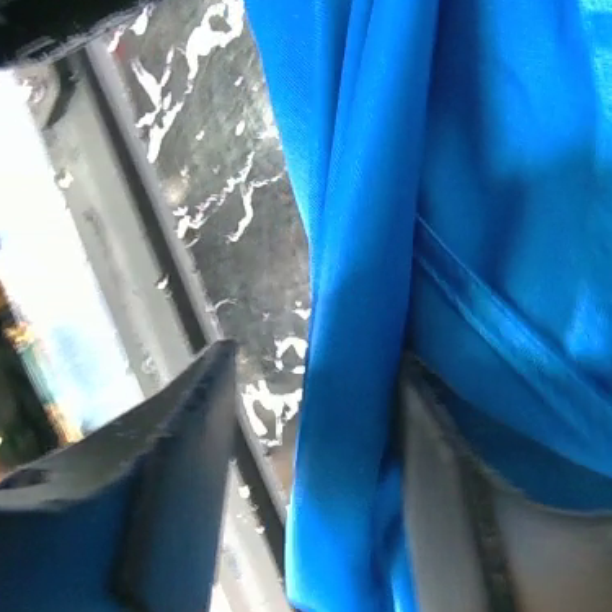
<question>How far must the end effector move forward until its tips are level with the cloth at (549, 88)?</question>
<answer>1.3 centimeters</answer>
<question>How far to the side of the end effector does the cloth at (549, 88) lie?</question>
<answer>right by 4.2 centimeters</answer>
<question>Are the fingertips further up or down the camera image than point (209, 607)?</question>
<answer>up</answer>
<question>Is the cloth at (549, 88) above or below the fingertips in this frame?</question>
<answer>above</answer>
